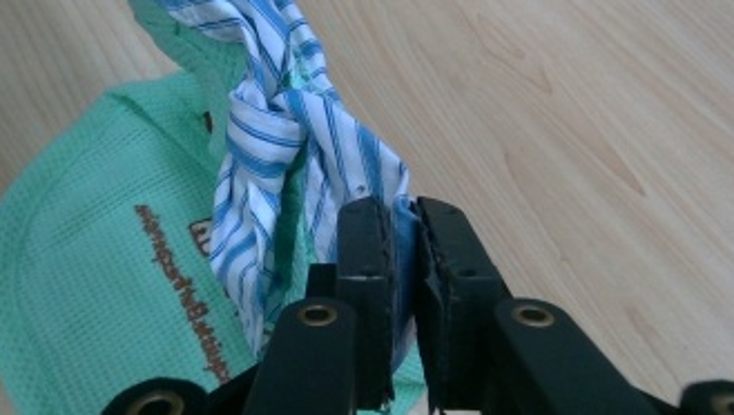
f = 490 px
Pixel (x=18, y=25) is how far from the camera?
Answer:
0.222 m.
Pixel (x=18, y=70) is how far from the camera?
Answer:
0.213 m.
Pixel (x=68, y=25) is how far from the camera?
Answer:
0.227 m.
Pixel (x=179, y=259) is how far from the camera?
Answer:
0.188 m.
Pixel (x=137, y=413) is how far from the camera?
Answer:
0.056 m.
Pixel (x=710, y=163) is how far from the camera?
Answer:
0.262 m.
